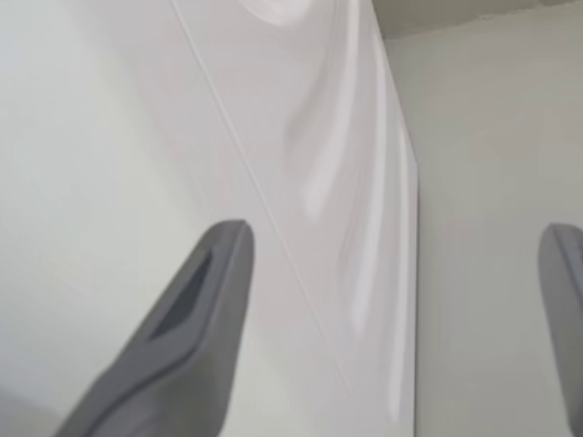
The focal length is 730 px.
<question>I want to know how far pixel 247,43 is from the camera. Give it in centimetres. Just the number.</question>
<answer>32.0</answer>
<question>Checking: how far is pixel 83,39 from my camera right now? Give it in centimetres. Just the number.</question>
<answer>21.5</answer>
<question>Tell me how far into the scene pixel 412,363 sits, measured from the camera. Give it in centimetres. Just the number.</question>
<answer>61.1</answer>
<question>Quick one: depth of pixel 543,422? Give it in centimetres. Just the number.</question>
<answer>53.7</answer>
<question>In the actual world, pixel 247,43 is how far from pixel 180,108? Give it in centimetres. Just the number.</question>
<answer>8.1</answer>
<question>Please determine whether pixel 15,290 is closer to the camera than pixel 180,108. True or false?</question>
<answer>false</answer>
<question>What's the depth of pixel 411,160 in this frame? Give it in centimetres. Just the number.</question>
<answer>78.1</answer>
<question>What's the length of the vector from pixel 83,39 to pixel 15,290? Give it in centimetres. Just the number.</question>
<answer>12.1</answer>
